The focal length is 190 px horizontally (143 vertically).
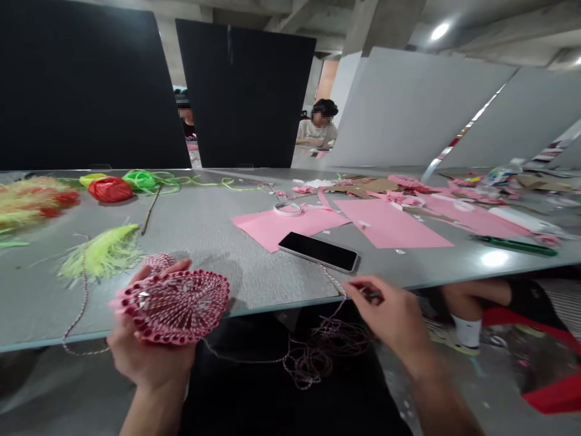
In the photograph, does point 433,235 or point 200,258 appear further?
point 433,235

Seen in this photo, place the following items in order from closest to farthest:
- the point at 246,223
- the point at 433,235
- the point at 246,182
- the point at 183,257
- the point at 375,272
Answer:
the point at 183,257, the point at 375,272, the point at 246,223, the point at 433,235, the point at 246,182

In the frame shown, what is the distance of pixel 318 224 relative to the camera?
0.56 meters

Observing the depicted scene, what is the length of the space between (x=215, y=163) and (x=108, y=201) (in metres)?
0.53

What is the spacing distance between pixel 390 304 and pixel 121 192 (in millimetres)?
773

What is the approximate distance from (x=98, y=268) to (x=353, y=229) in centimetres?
59.3

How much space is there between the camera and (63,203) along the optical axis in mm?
493

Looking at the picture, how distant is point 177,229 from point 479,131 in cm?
175.3

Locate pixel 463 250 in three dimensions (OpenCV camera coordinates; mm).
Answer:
(434, 109, 545)

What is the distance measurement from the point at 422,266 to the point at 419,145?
1475 mm

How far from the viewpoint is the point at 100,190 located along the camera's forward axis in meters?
0.51

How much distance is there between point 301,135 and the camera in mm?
2000

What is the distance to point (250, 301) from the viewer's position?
1.022 feet

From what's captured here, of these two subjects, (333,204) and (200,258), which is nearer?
(200,258)

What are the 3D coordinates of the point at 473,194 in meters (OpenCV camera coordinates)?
(0.824, -0.146, 0.983)

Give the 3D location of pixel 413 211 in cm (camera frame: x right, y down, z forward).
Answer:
(42.5, -3.1, 72.8)

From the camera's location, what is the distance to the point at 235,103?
73.9cm

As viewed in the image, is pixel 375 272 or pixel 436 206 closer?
pixel 375 272

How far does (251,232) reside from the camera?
486 millimetres

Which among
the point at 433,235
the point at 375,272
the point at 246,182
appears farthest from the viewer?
the point at 246,182

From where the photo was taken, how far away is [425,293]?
131.8 cm

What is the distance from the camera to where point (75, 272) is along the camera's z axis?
0.31m

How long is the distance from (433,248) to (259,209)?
485 mm
